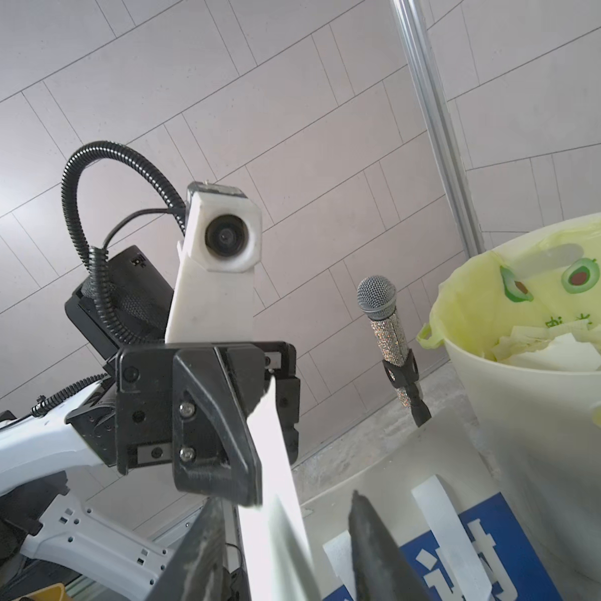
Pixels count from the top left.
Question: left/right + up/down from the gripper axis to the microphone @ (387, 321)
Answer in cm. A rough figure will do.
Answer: You'd move 13 centimetres right and 11 centimetres down.

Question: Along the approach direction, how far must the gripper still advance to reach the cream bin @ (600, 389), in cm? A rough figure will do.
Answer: The cream bin @ (600, 389) is 13 centimetres ahead.

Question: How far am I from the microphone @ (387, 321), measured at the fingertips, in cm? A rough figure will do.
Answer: About 38 centimetres from the microphone @ (387, 321).

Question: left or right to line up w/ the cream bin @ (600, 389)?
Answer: Right, judging by the image.

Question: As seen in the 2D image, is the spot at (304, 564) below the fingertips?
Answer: Yes.

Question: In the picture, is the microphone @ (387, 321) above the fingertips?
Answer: Yes.

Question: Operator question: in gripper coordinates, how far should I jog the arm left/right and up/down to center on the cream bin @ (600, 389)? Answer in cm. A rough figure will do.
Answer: It's 22 centimetres right and 6 centimetres down.

